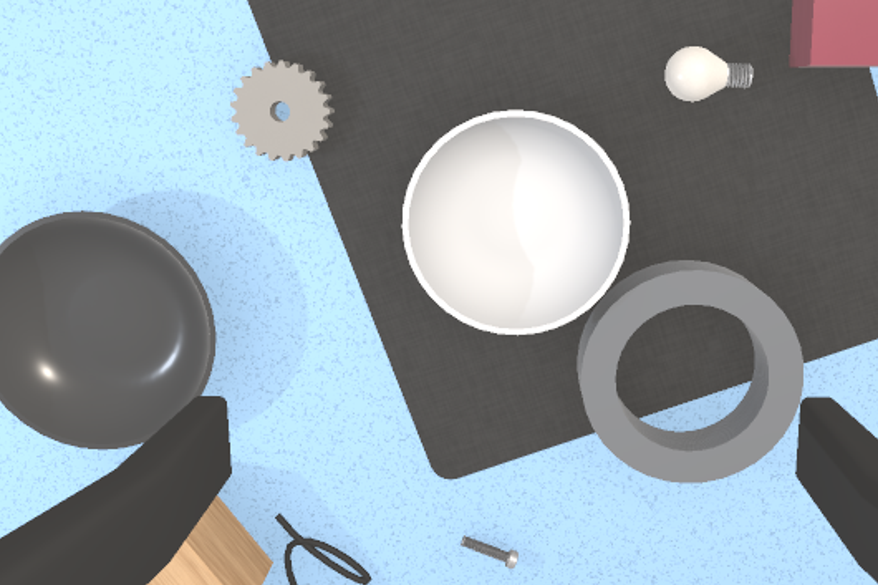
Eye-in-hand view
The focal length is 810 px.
In the gripper's frame, what's the up/down move from the current aim to the gear at (264, 106), in centimeters? 4.6 cm up
The block at (209, 577): nearer than 20 cm to the end effector's fingertips? No
How would you describe where the bolt at (492, 552) is, relative to the fingers, on all three gripper axes, in centimeters? 1.0 cm to the left, 19.3 cm down and 26.1 cm forward
the bulb at (703, 73) relative to the jaws, all three axes please
In centimeters, please. 8.8 cm to the right, 6.2 cm up and 24.7 cm forward
Along the direction of approach, how far does the gear at (264, 106) lie ahead of the tips, in centimeters? 26.3 cm
After going 35 cm forward, am I still short of the bowl at (516, 222)? No
What lateral and vertical jog brings the TCP onto the line toward pixel (680, 478), in centimeters? 8.5 cm to the right and 13.9 cm down
